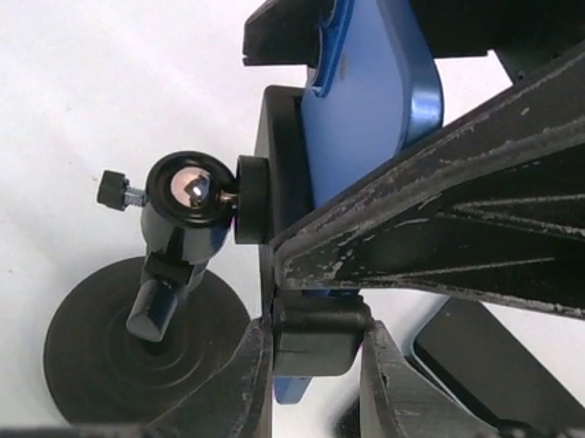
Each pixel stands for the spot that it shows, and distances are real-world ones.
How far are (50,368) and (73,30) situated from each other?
9.81 inches

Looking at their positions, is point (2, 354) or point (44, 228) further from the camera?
point (44, 228)

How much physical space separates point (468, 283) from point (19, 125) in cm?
33.0

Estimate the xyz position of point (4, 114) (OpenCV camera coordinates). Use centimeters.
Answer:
(-18.3, -6.6, 35.7)

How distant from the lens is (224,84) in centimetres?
41.8

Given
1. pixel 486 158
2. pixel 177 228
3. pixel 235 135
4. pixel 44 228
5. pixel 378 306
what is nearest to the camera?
pixel 486 158

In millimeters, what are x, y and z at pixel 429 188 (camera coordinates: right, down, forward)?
(23, -5, 91)

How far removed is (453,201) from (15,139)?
328 millimetres

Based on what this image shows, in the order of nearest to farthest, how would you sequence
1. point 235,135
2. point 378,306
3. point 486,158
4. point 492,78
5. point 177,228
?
point 486,158 → point 177,228 → point 378,306 → point 235,135 → point 492,78

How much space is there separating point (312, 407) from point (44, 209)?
28.8 cm

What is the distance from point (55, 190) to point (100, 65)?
0.108 meters

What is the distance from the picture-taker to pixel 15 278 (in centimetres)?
30.7

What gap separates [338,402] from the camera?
85mm

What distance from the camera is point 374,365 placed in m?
0.103

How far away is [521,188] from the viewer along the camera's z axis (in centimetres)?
9.6

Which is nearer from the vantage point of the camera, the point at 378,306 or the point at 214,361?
the point at 214,361

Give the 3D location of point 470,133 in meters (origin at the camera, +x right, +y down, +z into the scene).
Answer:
(0.029, -0.014, 0.087)

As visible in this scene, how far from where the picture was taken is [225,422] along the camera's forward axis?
0.077 meters

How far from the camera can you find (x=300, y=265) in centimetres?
10.7

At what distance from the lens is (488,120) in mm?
86

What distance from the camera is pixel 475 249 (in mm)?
109

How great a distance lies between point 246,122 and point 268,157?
257 mm

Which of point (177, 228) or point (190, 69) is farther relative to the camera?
point (190, 69)
